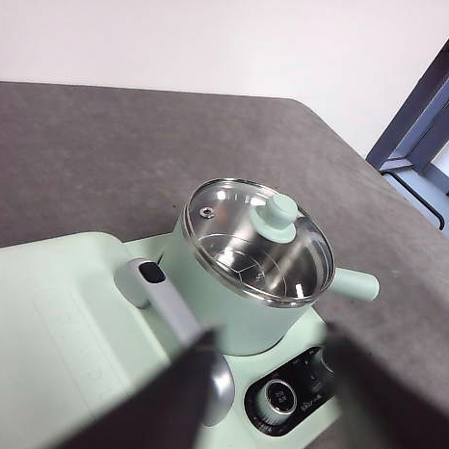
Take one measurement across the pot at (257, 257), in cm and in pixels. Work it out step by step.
Actual size ≈ 15.7 cm
Edges: (205, 184), (299, 316)
Size in the image = sqrt((299 - 205)^2 + (316 - 184)^2) = 162 px
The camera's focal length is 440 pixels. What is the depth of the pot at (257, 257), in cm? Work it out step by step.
Distance = focal length * actual size / size in the image = 440 * 15.7 / 162 = 42.6 cm
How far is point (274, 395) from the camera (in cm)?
37.9
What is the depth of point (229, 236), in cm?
41.9
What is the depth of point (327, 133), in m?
1.085
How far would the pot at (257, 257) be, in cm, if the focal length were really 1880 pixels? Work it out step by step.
Distance = focal length * actual size / size in the image = 1880 * 15.7 / 162 = 182.2 cm
